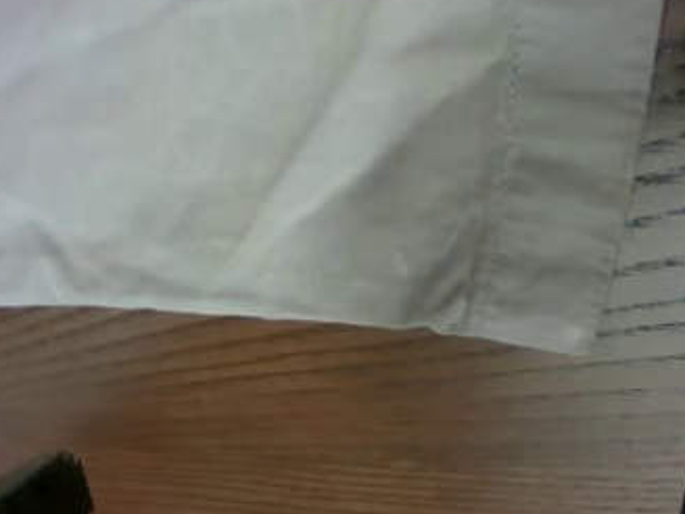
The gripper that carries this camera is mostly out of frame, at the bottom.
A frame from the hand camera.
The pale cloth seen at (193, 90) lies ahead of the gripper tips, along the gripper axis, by 93 millimetres.
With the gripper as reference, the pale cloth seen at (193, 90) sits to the left.
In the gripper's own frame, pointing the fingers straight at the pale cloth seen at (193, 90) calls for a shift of 47 millimetres to the left and 36 millimetres up.
